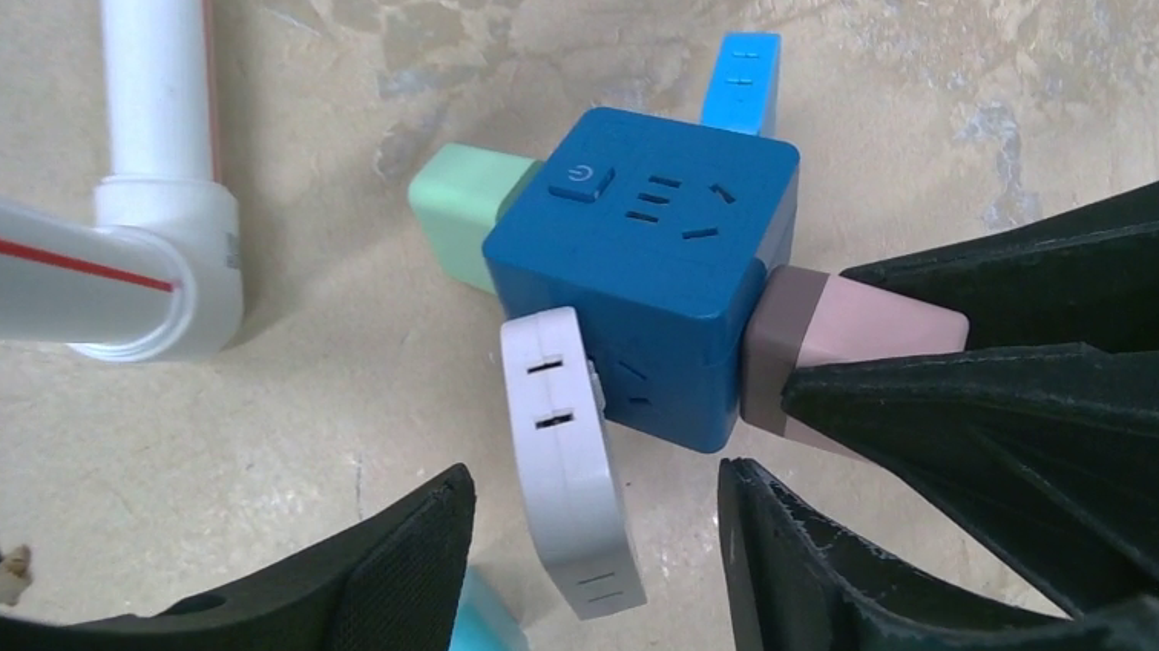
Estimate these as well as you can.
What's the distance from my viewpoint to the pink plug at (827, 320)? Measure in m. Depth: 0.14 metres.
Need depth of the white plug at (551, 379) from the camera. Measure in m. Roughly 0.13 metres.
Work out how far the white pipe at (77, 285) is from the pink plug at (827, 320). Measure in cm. About 15 centimetres.
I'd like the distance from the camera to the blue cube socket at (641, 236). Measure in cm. The depth is 14 centimetres.
